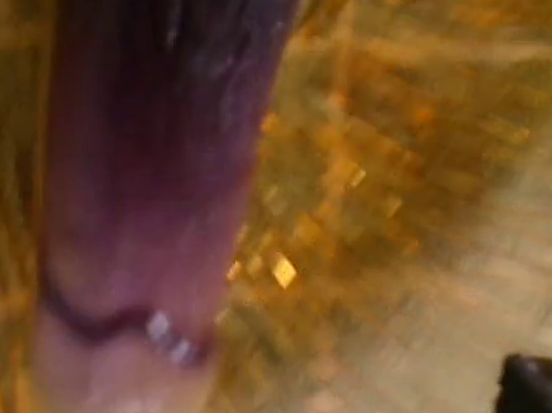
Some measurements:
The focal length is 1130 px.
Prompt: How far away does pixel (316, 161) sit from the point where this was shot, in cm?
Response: 18.5

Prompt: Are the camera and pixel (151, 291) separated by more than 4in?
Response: yes

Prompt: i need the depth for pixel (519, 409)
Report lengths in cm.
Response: 11.1

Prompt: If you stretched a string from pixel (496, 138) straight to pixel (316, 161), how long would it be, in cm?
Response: 3.3

